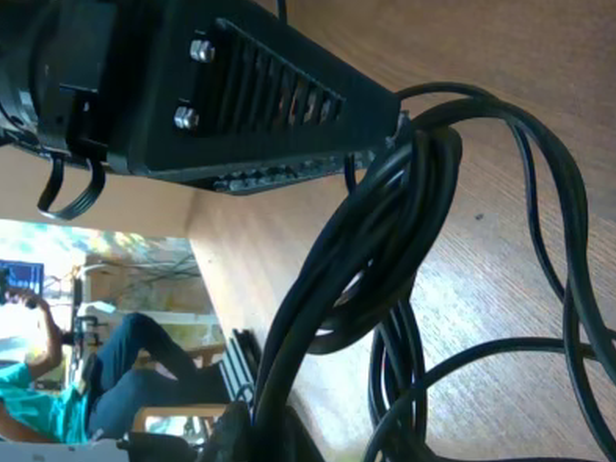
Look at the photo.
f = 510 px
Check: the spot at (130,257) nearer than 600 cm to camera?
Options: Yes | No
Yes
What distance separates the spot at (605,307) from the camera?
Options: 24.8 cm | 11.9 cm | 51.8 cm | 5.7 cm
24.8 cm
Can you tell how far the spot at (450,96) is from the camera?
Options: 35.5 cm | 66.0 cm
35.5 cm
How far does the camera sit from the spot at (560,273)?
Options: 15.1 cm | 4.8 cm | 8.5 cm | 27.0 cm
27.0 cm
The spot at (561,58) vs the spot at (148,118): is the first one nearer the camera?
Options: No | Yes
No
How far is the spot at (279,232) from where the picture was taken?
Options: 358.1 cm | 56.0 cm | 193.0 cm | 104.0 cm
56.0 cm
